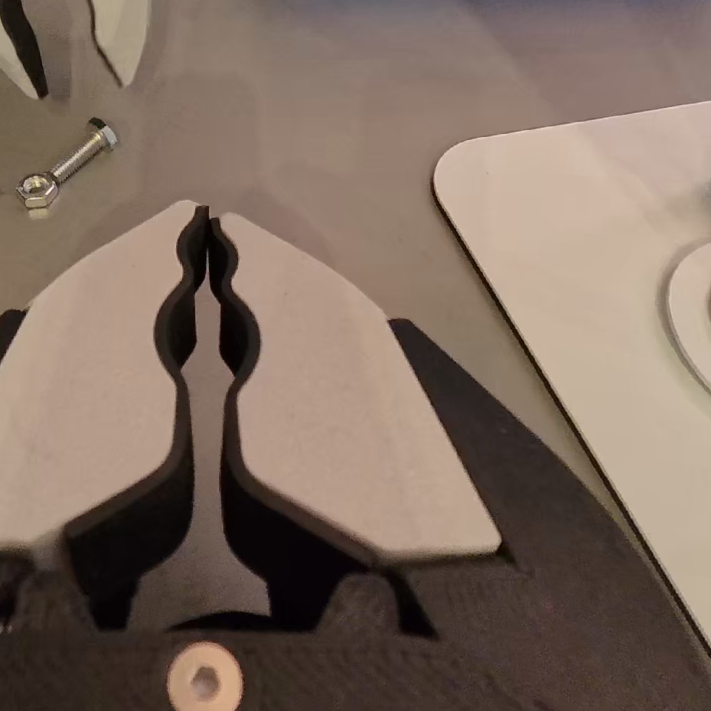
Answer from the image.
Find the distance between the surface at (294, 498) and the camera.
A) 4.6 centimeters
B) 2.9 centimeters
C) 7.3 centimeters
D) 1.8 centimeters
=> C) 7.3 centimeters
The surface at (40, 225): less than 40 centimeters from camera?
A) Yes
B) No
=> A) Yes
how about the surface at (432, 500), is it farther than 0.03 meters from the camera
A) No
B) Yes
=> B) Yes
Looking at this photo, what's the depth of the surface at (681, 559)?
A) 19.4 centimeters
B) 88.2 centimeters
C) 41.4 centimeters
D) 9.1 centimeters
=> A) 19.4 centimeters
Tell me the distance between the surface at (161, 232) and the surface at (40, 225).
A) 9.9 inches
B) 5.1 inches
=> B) 5.1 inches
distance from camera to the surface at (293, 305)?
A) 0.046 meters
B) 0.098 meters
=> B) 0.098 meters
